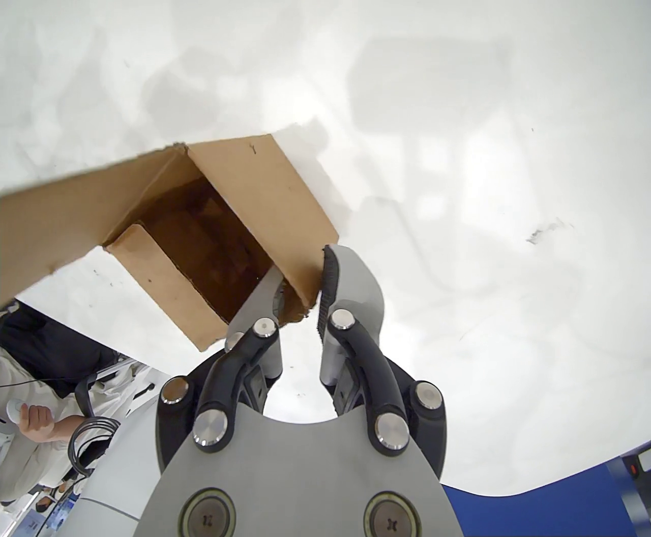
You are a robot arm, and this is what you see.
Report the point-to-point distance between the surface at (79, 109) and the surface at (286, 446).
245 millimetres

Find the depth of the surface at (286, 446).
56 millimetres

How far away from the viewer does the surface at (480, 226) sit?
142 millimetres

I want to know how far the surface at (521, 320) is from the camera.
168 millimetres

the depth at the surface at (95, 261)?
256 millimetres

What distance is the surface at (194, 63) from the camera at?
134 millimetres

For this image, determine the depth of the surface at (79, 109).
166 millimetres

Where along the depth axis is the surface at (110, 8), counting from the camera?
127 millimetres

